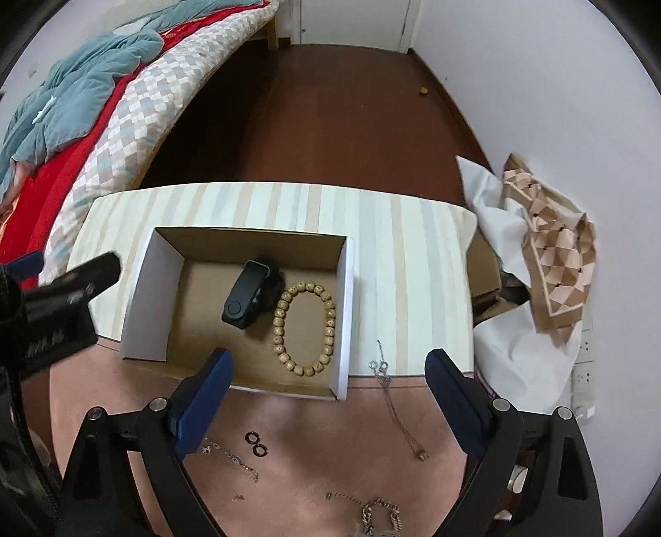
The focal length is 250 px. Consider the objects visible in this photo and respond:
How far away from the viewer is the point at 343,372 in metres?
0.158

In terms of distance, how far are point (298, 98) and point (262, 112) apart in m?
0.202

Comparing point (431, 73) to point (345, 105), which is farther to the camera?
point (431, 73)

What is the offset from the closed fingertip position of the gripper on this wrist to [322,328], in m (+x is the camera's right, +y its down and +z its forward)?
(-0.006, 0.008, 0.106)

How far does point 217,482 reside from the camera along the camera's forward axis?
176mm

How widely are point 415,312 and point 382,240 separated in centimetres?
8.6

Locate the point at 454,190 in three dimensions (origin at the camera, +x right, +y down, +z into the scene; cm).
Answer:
(50.1, -36.0, 87.9)

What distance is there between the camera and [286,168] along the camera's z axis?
0.855 m

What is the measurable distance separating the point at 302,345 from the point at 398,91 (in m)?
1.501

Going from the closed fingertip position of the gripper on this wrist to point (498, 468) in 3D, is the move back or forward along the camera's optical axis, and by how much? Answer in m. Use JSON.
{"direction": "back", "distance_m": 0.089}

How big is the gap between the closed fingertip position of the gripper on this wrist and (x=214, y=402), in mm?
65

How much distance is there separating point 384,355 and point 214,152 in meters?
1.023

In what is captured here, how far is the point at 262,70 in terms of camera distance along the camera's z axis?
1.150 m

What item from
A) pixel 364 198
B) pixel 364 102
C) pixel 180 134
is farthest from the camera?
pixel 364 102

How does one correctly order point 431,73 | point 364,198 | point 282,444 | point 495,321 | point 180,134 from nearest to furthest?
point 282,444 < point 364,198 < point 495,321 < point 180,134 < point 431,73

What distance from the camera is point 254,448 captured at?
0.630 feet

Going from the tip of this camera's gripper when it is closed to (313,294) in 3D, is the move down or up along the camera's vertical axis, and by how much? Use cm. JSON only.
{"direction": "up", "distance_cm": 2.3}

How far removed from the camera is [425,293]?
25.4 cm

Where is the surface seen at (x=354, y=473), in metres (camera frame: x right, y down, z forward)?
(0.025, 0.183, 0.191)

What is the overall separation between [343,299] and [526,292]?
623 millimetres

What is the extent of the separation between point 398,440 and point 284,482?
117 millimetres

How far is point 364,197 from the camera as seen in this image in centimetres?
28.9

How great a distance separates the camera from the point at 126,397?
0.637 feet

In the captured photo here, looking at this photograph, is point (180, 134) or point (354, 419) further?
point (180, 134)

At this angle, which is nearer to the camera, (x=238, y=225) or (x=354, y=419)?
(x=354, y=419)

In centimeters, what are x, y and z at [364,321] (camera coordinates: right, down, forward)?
(3.5, 3.9, 24.1)

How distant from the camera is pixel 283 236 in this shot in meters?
0.195
